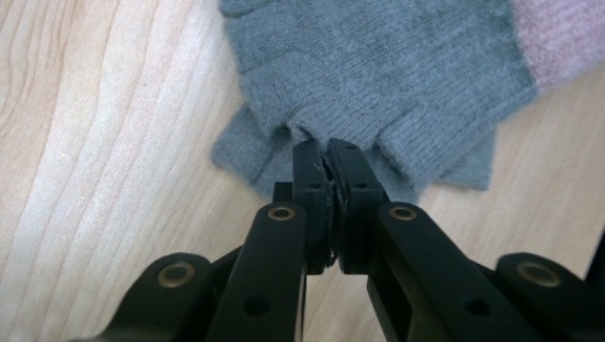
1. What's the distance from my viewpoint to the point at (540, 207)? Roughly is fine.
Roughly 14 cm.
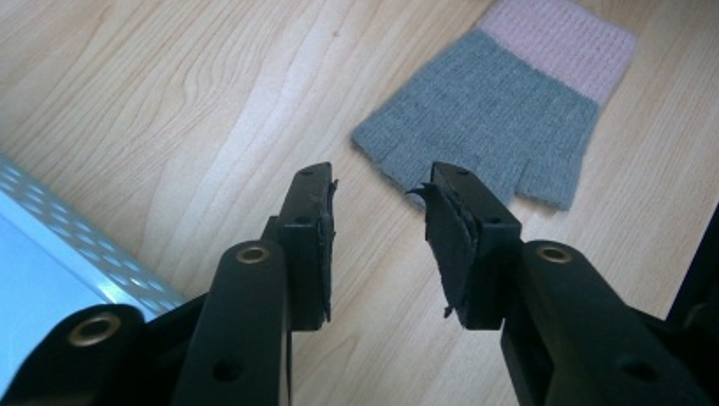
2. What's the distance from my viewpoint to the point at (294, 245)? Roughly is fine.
Roughly 8 cm.
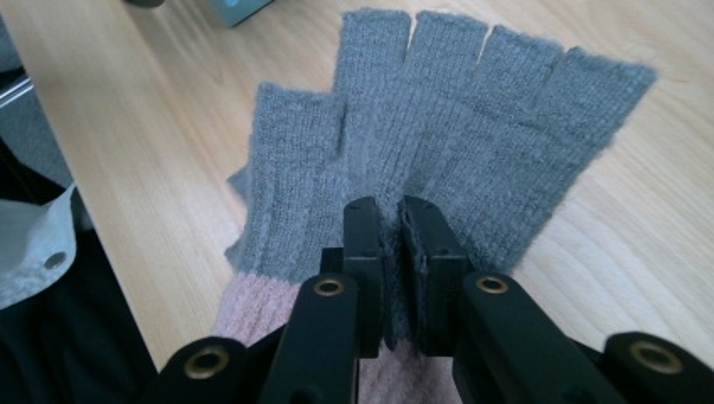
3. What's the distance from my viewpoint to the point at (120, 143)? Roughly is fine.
Roughly 26 cm.
